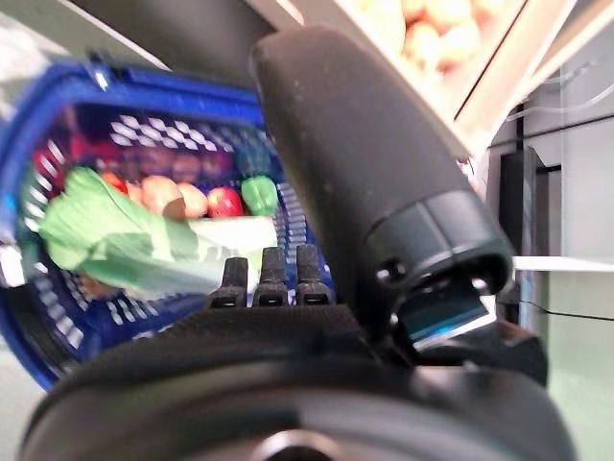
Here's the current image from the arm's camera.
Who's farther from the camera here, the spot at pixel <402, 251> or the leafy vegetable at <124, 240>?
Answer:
The leafy vegetable at <124, 240>.
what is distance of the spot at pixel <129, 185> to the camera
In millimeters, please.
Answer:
429 millimeters.
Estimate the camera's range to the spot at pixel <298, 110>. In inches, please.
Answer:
2.5 inches.
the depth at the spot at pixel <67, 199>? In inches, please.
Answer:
11.6 inches.
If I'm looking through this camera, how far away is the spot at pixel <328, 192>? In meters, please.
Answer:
0.057 meters.
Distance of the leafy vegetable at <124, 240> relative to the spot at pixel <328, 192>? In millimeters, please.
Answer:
337 millimeters.
